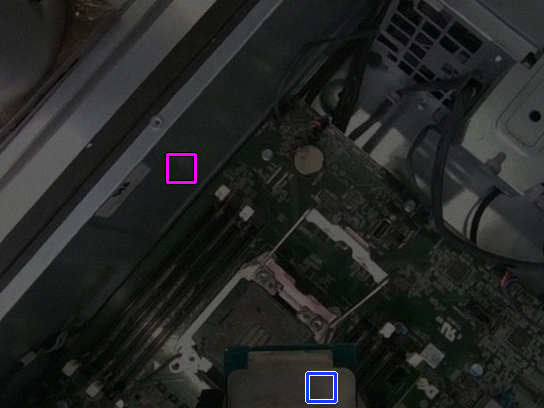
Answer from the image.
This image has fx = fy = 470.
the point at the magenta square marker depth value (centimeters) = 25.4
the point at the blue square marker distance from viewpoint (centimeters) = 15.3
